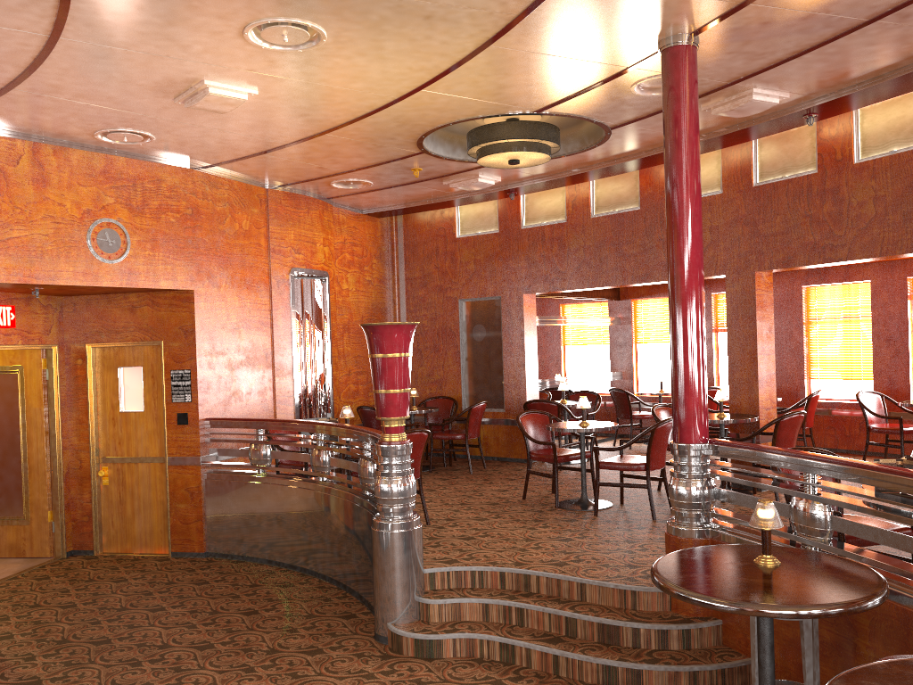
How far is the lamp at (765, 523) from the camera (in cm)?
314.8
